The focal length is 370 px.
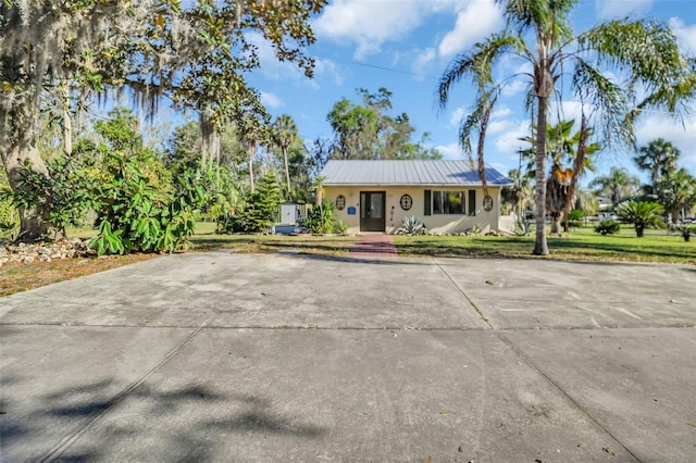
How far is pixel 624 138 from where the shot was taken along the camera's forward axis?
857 cm

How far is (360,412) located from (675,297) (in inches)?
203

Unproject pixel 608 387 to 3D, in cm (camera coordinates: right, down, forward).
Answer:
(174, 104, 249)

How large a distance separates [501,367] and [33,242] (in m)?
10.5

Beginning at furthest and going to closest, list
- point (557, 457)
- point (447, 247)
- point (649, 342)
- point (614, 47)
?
1. point (447, 247)
2. point (614, 47)
3. point (649, 342)
4. point (557, 457)

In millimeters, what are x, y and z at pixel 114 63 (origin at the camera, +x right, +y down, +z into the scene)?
(-5722, -4122, 9133)

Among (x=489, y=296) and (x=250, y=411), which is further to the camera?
(x=489, y=296)

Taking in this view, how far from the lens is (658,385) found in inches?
99.6

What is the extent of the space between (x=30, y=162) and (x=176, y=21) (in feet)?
15.2

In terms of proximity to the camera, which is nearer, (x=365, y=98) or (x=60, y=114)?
(x=60, y=114)

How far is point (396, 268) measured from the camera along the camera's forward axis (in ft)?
23.2

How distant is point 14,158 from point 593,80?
44.8 ft

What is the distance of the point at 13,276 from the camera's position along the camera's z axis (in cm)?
578

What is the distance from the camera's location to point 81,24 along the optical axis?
7.35 metres

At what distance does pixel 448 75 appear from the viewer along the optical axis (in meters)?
10.2

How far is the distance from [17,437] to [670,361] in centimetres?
430

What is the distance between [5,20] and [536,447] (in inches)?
419

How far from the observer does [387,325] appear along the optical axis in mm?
3727

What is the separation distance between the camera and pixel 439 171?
19.3 m

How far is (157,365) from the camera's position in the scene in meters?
2.73

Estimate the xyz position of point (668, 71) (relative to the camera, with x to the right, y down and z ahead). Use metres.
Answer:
(6.75, -3.38, 7.85)

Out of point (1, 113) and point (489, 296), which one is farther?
point (1, 113)

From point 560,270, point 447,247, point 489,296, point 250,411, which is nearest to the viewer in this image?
point 250,411
